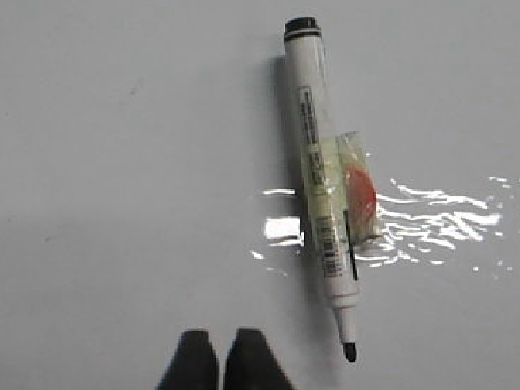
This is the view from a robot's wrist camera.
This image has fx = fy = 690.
Question: How big is the marker at x=322, y=168 along its longest side?
[A] 2.9 centimeters
[B] 6.3 centimeters
[C] 13.6 centimeters
[D] 29.6 centimeters
Answer: C

Question: The marker at x=322, y=168 — how wide is it in reality?
Answer: 1.6 centimeters.

Question: Find the distance between the marker at x=322, y=168 and the camera.
[A] 38.9 centimeters
[B] 27.4 centimeters
[C] 55.4 centimeters
Answer: B

